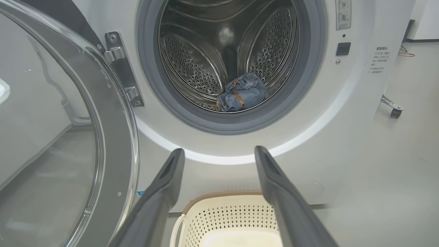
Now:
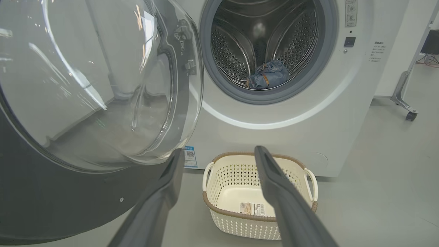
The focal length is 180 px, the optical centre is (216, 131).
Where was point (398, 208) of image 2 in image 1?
[406, 233]
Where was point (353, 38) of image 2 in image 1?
[348, 44]
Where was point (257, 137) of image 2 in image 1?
[236, 174]
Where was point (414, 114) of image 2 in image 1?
[399, 111]
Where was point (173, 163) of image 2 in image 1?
on the gripper
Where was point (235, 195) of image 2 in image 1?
[218, 246]
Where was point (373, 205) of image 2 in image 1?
[379, 233]
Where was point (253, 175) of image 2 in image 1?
[237, 216]
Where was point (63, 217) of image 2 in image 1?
out of view
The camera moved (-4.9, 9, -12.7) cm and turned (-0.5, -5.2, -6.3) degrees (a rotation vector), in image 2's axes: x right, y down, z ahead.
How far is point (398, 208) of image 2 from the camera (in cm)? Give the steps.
In image 1: (406, 233)
Lens distortion: too large to triangulate
Depth by eye ≈ 54.2 cm
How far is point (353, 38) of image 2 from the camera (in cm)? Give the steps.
In image 1: (348, 44)
Lens distortion: too large to triangulate
Depth by eye ≈ 40.8 cm
